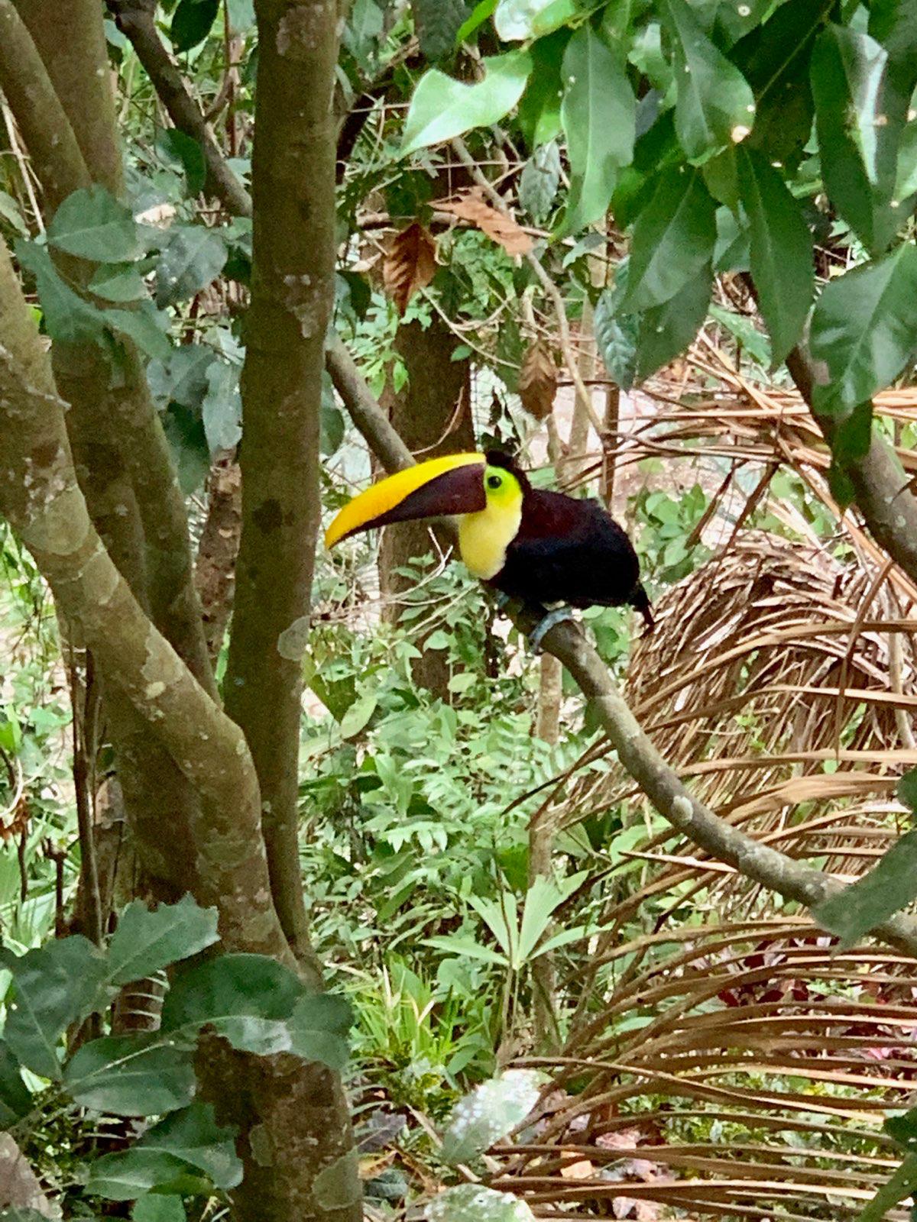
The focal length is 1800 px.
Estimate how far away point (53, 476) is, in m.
1.47
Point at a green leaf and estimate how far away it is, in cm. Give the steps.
Position in the image: (856, 134)
Edges: (839, 26), (873, 253)
Size in pixels = sqrt((873 - 839)^2 + (253 - 26)^2) = 230 px
Actual size: about 17.0 cm
Distance = focal length * actual size / size in pixels = 1800 * 17.0 / 230 = 133.0 cm
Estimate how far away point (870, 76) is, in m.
1.32
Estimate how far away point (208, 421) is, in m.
1.84
